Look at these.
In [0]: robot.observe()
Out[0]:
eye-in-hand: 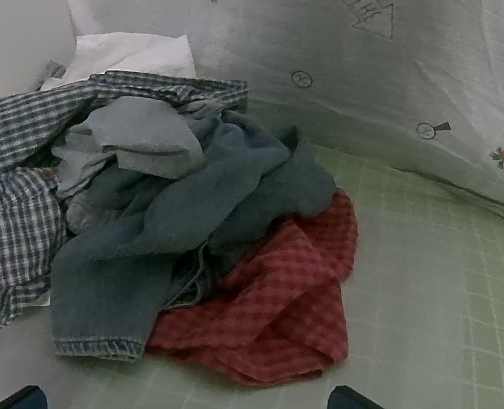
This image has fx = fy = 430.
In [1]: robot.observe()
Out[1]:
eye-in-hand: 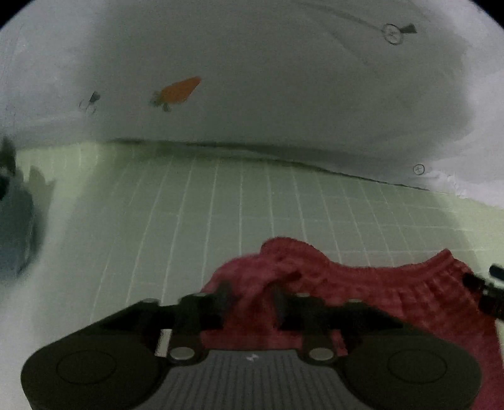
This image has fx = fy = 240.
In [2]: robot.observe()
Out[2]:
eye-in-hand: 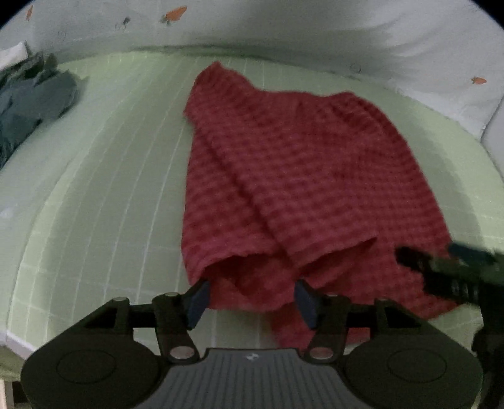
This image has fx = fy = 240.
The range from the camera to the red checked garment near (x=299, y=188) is 23.6 cm.
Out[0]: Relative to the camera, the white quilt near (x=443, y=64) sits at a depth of 50.4 cm.
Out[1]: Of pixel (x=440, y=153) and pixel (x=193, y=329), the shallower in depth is pixel (x=193, y=329).
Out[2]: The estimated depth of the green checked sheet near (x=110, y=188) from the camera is 25.0 cm.
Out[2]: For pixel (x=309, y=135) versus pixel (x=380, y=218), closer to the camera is pixel (x=380, y=218).
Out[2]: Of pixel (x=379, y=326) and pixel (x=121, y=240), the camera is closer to pixel (x=379, y=326).
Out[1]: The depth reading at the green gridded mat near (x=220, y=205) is 29.8 cm.
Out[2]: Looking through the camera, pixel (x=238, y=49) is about 43.8 cm away.
